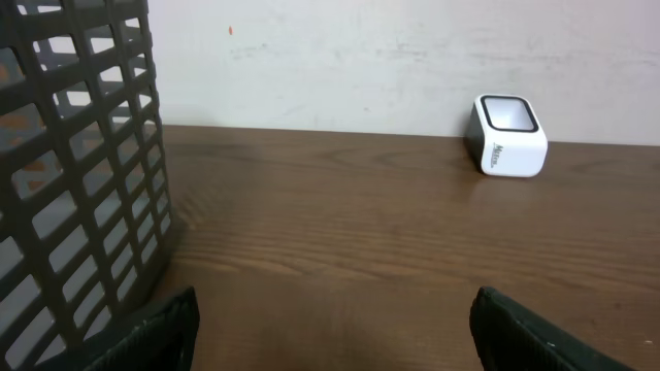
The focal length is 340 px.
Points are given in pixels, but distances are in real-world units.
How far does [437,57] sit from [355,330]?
0.454 metres

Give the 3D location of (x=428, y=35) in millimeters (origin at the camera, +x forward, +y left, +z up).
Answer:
(530, -153, 239)

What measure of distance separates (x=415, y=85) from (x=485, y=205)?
0.827 feet

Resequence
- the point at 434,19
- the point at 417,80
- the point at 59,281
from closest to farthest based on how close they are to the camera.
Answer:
the point at 59,281 < the point at 434,19 < the point at 417,80

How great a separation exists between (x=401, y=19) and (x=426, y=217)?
32.2cm

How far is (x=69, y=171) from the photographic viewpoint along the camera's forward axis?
0.169m

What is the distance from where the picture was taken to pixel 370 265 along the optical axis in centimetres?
33.2

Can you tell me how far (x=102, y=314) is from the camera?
21.6 centimetres

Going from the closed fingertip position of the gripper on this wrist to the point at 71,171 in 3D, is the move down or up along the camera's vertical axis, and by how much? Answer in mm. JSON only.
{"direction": "up", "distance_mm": 41}

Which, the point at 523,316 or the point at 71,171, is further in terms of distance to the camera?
the point at 71,171

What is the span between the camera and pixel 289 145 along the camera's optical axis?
55.5 centimetres

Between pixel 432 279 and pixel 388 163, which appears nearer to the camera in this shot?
pixel 432 279

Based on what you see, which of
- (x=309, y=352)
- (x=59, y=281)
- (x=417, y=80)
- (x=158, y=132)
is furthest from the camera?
(x=417, y=80)

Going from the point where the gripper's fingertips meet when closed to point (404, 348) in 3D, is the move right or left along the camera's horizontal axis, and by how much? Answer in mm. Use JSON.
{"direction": "right", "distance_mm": 57}

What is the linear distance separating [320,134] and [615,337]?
1.524 feet

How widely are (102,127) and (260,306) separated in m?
0.182

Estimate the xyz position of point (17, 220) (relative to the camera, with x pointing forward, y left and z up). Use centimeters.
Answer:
(13.9, 13.3, -1.4)

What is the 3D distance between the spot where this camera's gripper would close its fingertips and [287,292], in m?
0.220

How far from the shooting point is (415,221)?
1.289ft

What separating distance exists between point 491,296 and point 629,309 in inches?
12.37

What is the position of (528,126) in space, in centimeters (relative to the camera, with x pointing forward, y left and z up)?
(47.6, -28.0, 8.5)

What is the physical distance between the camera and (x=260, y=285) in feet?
1.007

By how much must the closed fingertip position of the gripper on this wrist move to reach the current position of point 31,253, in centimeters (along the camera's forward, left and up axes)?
(5.3, 13.4, 0.4)

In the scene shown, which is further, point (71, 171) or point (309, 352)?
point (309, 352)

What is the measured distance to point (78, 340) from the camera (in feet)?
0.624

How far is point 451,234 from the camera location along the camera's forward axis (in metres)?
0.375

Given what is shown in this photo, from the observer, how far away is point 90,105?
7.18 inches
